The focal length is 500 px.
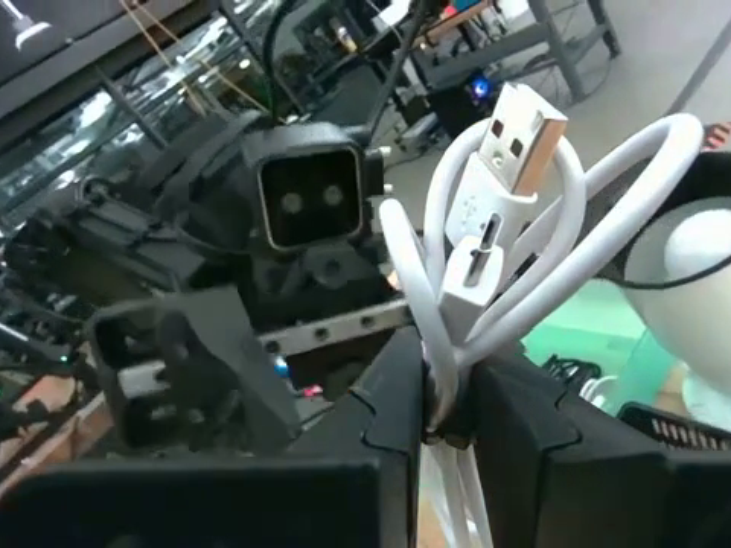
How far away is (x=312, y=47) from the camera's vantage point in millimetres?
4670

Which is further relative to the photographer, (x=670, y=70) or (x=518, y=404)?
(x=670, y=70)

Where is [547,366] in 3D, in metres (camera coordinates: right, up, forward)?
(0.189, -0.095, 0.500)

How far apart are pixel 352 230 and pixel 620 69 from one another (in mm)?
3522

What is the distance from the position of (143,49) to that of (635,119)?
150.68 inches

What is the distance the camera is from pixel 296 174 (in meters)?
0.203

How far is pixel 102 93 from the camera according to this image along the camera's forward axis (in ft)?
13.640

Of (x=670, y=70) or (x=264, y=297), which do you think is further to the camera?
(x=670, y=70)

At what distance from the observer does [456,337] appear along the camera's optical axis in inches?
3.50

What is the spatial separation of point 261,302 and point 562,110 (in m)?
3.359

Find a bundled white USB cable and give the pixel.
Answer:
[507, 261]

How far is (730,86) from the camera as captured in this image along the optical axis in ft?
7.106

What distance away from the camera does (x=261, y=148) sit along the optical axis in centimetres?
20.0

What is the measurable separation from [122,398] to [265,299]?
0.060 meters

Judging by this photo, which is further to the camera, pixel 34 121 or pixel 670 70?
pixel 34 121

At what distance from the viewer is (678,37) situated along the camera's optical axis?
284.9 cm

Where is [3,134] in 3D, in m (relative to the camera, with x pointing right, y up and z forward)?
(-2.691, 1.042, 3.891)

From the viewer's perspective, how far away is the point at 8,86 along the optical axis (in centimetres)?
376.5
